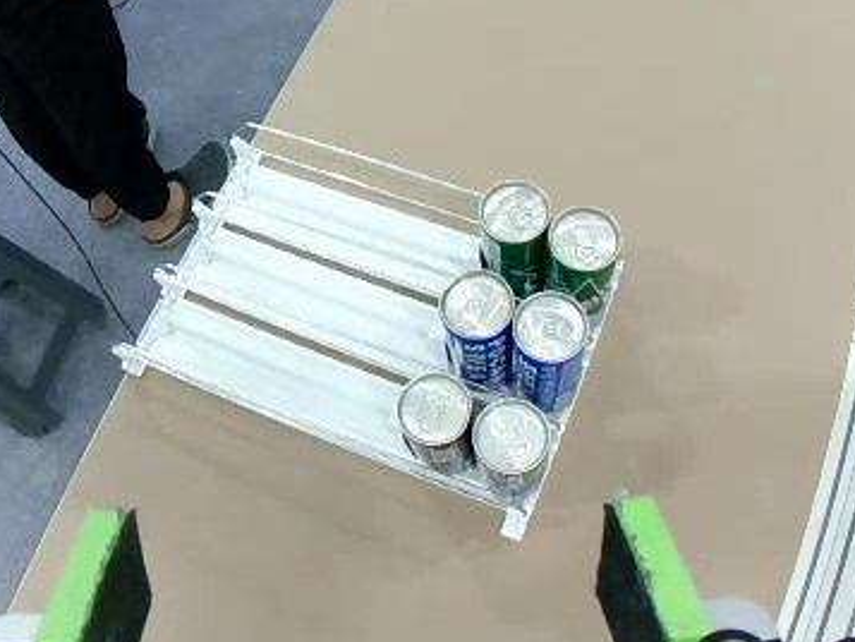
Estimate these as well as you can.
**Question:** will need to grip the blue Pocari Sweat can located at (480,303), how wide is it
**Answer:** Just about 4.4 cm.

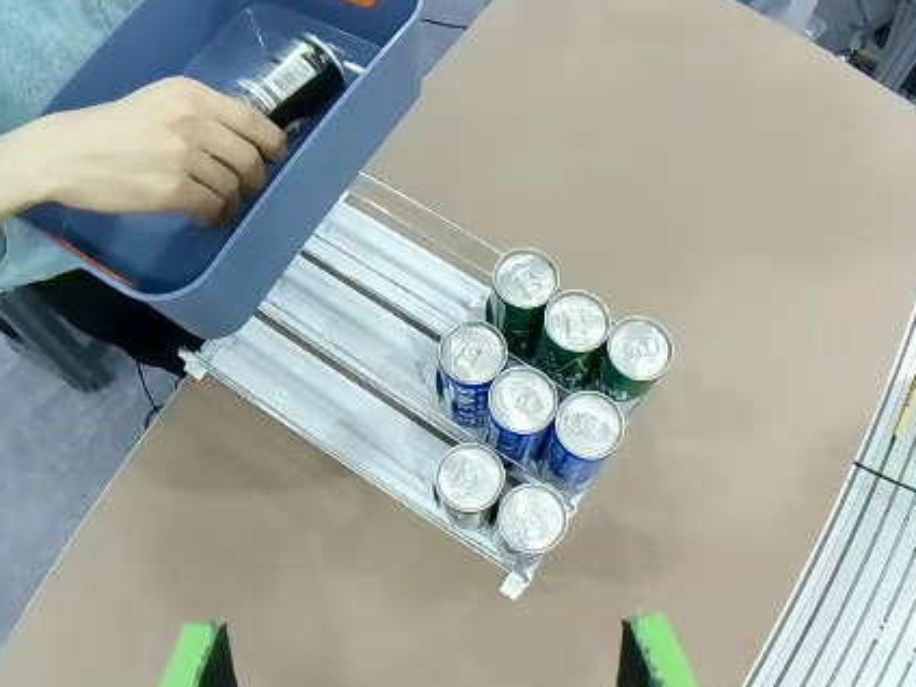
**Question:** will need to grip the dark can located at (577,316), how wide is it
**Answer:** Just about 4.8 cm.

